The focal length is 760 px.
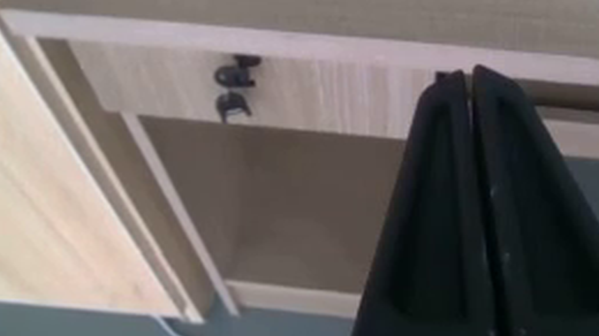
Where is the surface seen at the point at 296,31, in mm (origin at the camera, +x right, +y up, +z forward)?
(-1, 88, 485)

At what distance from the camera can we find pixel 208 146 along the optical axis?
2.773 feet

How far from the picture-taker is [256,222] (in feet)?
3.343

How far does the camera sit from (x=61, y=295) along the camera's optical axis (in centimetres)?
96.7

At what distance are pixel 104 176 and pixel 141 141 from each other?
5.1 cm

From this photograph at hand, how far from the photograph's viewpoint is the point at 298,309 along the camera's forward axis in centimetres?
104.1

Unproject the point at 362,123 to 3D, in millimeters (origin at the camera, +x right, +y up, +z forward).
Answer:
(49, 34, 571)

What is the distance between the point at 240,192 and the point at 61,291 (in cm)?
24.1

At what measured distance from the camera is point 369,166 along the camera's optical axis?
105.0 centimetres

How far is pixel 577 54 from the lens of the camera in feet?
1.483

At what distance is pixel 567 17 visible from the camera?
1.534 ft

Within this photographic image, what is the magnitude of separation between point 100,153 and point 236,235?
0.344 m

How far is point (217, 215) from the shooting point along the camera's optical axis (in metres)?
0.903

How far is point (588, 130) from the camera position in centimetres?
52.5

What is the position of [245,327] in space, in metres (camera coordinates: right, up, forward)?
(-0.070, -0.216, 1.056)
